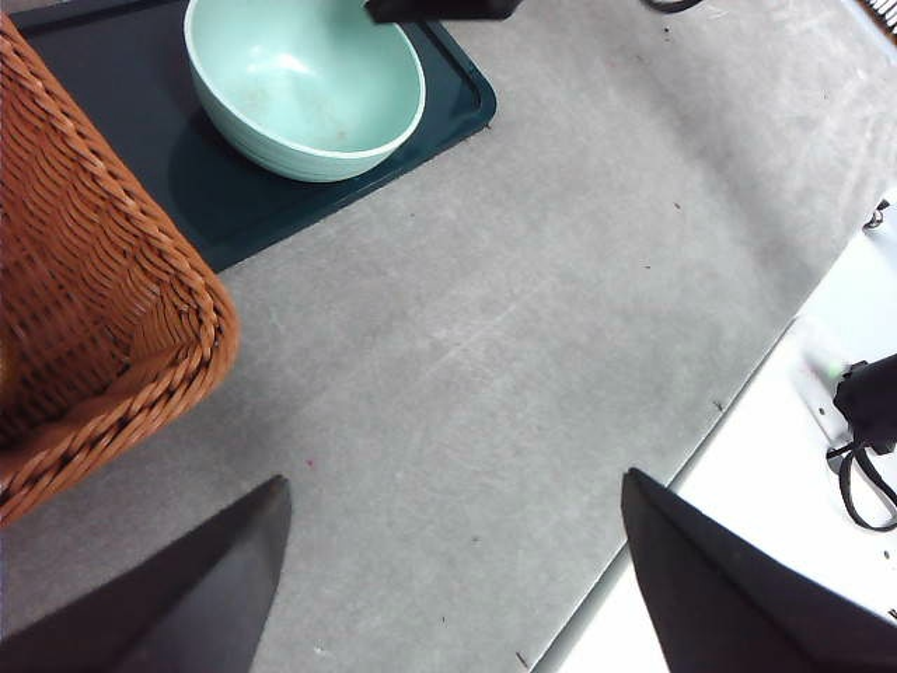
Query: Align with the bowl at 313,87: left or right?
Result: left
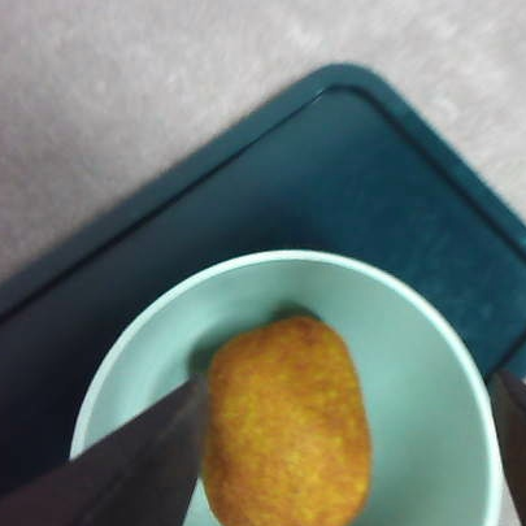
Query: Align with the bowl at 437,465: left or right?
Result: right
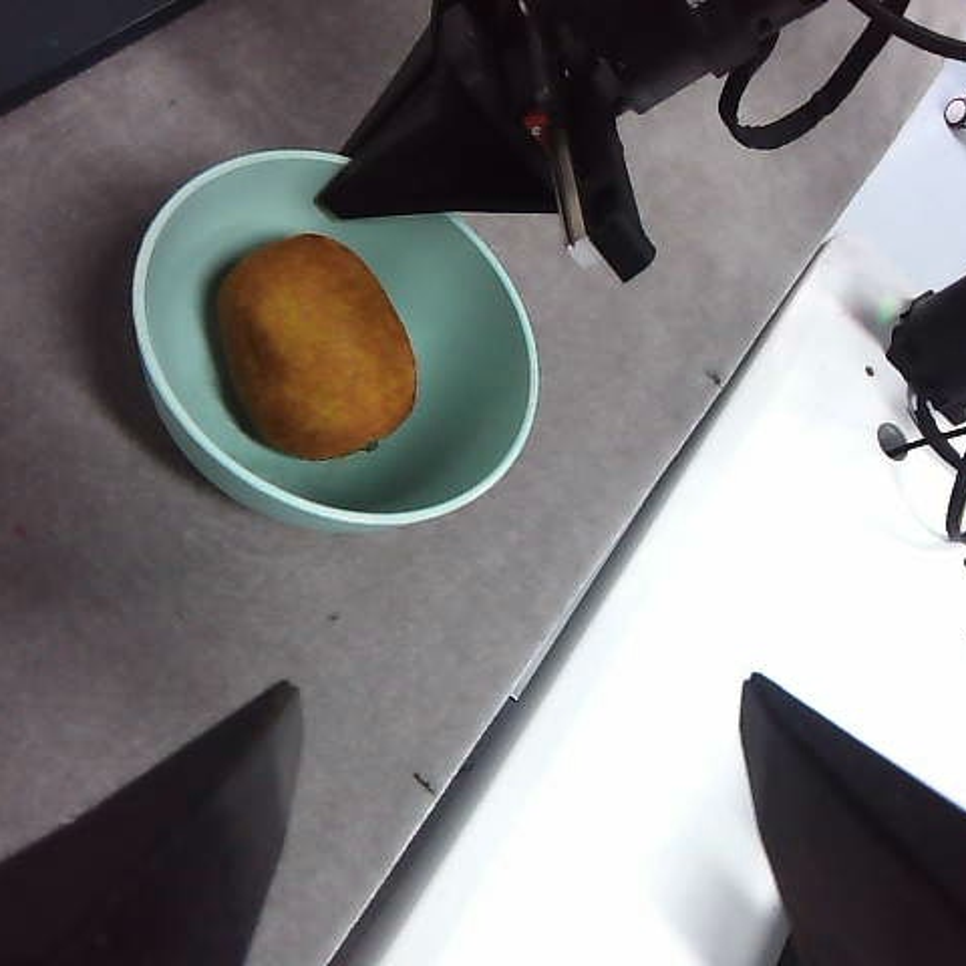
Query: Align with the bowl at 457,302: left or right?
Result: left
